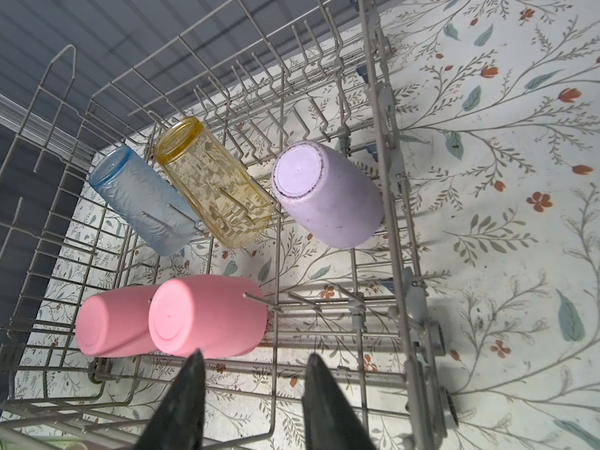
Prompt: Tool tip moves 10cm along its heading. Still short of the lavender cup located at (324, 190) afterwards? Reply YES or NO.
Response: YES

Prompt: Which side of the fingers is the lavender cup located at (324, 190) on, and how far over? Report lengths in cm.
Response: 5.0cm right

